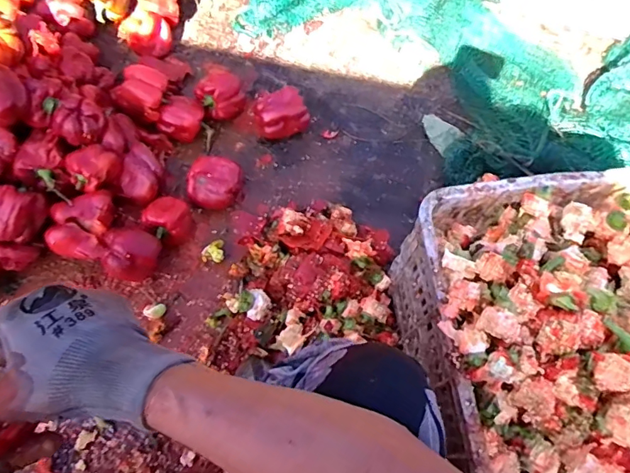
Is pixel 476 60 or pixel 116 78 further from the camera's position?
pixel 476 60

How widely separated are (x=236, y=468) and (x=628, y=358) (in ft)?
1.280

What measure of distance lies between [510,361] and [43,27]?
0.711m

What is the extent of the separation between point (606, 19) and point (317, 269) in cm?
79.1

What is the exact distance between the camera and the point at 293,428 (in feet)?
0.874

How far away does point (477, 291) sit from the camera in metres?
0.504

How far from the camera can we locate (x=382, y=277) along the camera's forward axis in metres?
0.728

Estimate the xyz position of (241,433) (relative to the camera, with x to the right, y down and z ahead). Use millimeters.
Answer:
(-40, 108, 268)

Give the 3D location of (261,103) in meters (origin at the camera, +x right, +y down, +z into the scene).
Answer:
(-0.089, -0.223, 0.822)

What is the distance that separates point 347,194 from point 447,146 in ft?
0.709

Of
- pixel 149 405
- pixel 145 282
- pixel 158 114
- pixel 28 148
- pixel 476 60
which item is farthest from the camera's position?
pixel 476 60

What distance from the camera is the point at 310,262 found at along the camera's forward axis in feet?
2.341

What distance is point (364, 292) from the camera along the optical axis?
0.714m

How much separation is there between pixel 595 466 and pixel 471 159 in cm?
53.6

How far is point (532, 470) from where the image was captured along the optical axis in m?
0.469

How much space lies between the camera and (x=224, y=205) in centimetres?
77.7

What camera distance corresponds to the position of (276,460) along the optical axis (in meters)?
0.263

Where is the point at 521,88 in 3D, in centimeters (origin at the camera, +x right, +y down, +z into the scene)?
(38.8, -27.8, 91.4)

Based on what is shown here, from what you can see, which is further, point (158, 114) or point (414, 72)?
point (414, 72)

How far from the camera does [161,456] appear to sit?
0.591m

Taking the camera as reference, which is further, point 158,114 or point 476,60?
point 476,60

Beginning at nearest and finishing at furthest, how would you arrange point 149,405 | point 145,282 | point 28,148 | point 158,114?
point 149,405 < point 28,148 < point 145,282 < point 158,114

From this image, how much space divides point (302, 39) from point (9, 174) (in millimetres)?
579
